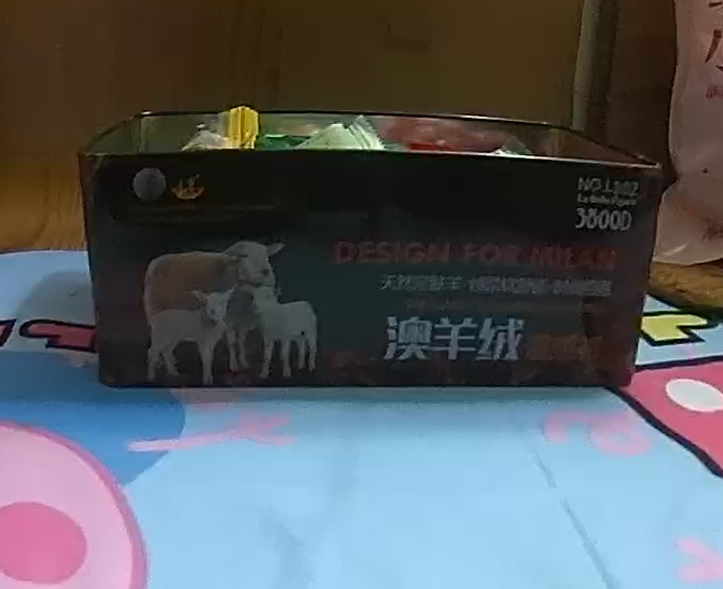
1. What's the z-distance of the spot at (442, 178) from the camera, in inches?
10.1 inches
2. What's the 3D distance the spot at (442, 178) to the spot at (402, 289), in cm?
3.9 centimeters
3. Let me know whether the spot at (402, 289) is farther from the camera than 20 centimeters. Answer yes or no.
yes
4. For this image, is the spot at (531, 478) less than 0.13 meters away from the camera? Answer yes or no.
no
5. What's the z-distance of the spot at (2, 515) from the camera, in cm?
19.6 centimeters
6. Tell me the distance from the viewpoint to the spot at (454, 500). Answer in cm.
21.7 centimeters
